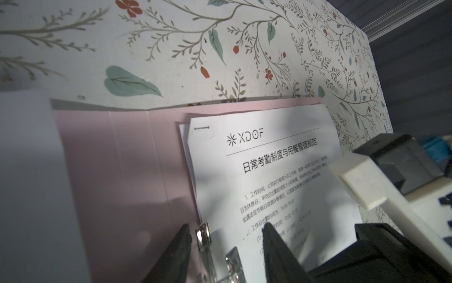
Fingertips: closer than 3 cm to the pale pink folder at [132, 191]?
No
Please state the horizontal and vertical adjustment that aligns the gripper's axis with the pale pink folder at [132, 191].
Left by 5.2 cm, up by 2.4 cm
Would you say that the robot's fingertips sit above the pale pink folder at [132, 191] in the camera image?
No
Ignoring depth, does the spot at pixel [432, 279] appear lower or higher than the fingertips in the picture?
Lower
